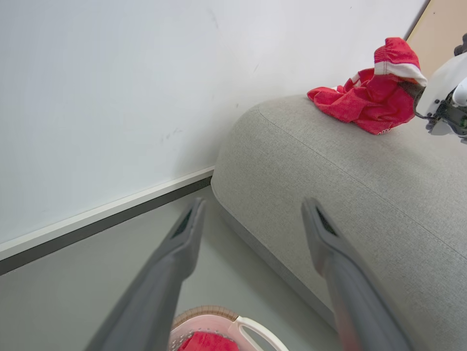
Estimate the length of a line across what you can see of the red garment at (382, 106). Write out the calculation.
Real size ≈ 12.1 cm
Endpoints: (359, 71), (396, 126)
Apparent size = √((396 − 359)² + (126 − 71)²) = 66 px
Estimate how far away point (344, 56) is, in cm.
88.8
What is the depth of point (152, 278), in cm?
6.7
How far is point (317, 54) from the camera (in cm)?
75.1
